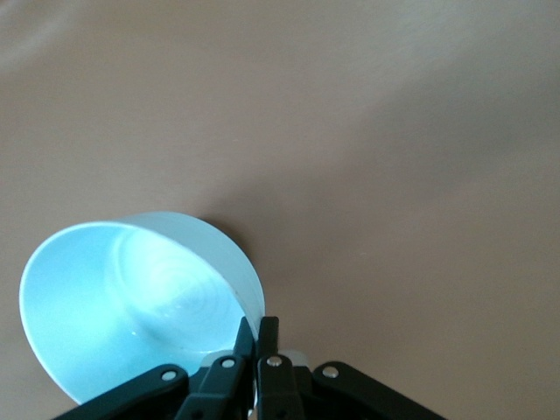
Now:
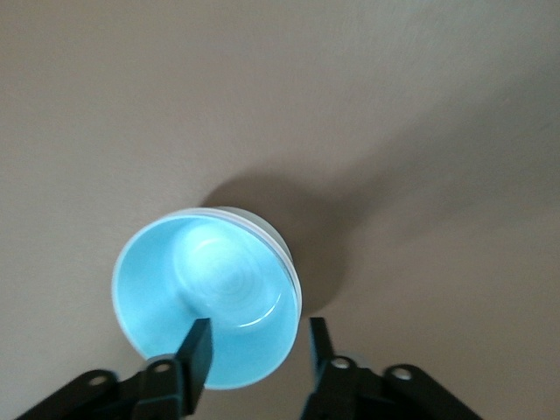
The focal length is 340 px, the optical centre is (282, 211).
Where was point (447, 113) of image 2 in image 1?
[304, 193]
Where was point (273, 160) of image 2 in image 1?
[216, 204]
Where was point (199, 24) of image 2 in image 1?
[183, 130]
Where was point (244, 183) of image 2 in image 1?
[200, 214]
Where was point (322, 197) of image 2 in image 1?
[241, 226]
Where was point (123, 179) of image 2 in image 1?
[134, 203]
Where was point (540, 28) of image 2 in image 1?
[346, 161]
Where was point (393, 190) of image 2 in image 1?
[277, 227]
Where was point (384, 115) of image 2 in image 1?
[274, 190]
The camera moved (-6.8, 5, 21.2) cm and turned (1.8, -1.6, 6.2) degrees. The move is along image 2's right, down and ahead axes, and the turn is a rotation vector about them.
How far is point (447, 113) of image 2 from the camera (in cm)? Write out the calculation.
Match in image 1: (304, 193)
Lens distortion: small
Corrected for the turn = (304, 193) rotated by (-1.8, 1.6, -6.2) degrees = (312, 201)
Shift in x = 312 - 447 = -135 px
Pixels from centre = 312 - 282 = 30 px
Depth = (focal length * move right - pixels from centre * move ahead) / shift = (340 * (-6.8) - 30 * 21.2) / (-135) = (-2312 - 636) / (-135) = -2948 / (-135) = 21.8 cm
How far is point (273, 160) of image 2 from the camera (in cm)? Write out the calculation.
Match in image 1: (216, 204)
Lens distortion: small
Corrected for the turn = (216, 204) rotated by (-1.8, 1.6, -6.2) degrees = (226, 221)
Shift in y = 221 - 160 = 61 px
Pixels from centre = 221 - 211 = 10 px
Depth = (focal length * move down - pixels from centre * move ahead) / shift = (340 * 5 - 10 * 21.2) / 61 = (1700 - 212) / 61 = 1488 / 61 = 24.4 cm
